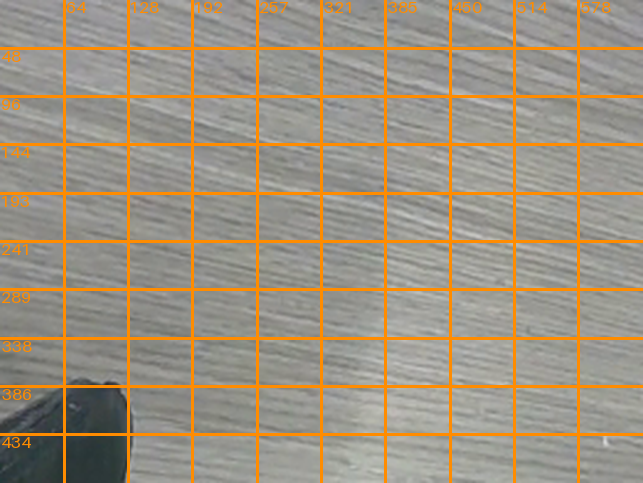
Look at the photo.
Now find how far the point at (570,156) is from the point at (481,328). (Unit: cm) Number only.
5.9
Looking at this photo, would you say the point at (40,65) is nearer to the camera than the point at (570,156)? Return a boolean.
true
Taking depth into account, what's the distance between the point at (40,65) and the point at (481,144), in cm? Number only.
11.6
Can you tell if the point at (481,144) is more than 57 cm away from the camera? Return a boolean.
false
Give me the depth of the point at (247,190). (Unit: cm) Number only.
24.6
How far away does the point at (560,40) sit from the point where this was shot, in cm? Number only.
28.1
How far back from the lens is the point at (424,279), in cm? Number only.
26.2
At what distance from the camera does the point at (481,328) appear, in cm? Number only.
26.8
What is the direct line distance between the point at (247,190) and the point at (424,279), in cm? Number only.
5.4
